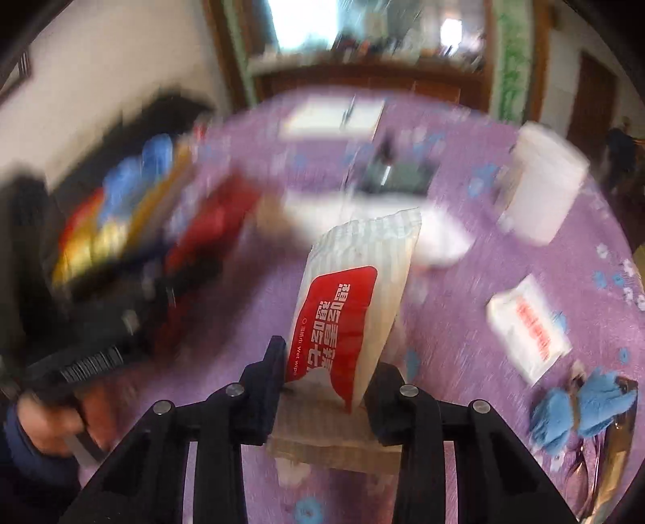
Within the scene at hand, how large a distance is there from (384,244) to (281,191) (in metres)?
0.203

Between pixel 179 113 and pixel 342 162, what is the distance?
1307mm

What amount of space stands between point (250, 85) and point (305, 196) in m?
1.623

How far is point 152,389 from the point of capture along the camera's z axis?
15.5 cm

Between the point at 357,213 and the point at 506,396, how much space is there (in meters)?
0.172

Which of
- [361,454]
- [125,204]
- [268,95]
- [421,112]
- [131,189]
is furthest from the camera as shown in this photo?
[268,95]

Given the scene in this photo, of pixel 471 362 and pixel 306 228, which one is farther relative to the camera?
pixel 306 228

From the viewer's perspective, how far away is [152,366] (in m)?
0.167

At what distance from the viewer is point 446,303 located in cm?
17.0

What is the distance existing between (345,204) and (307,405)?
141 millimetres

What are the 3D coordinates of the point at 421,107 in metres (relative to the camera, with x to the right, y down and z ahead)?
(0.227, -0.373, 0.412)

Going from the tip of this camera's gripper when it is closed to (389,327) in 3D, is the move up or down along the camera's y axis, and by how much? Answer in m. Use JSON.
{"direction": "up", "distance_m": 0.018}

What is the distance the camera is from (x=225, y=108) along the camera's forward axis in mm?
1415

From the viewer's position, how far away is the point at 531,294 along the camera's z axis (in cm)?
15.3

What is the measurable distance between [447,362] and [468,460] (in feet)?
0.340

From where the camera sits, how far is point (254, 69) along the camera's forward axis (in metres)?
1.014

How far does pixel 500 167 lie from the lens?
0.276 metres

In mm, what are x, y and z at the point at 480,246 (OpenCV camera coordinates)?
(153, -30, 196)

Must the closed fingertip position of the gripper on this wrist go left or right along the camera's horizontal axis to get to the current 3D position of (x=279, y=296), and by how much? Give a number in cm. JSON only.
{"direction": "left", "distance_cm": 3.2}

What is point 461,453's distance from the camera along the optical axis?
5.6cm

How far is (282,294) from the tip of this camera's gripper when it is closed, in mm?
75

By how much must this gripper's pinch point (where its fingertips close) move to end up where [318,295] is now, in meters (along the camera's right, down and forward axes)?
(-0.001, -0.029, -0.016)

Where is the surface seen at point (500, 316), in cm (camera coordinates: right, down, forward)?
(13.8, 2.9, 14.9)

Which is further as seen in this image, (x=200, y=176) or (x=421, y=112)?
(x=421, y=112)

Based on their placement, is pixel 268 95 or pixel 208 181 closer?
pixel 208 181

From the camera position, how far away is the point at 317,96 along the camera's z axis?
1.724 ft

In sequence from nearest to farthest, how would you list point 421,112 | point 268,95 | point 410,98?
point 421,112 < point 410,98 < point 268,95
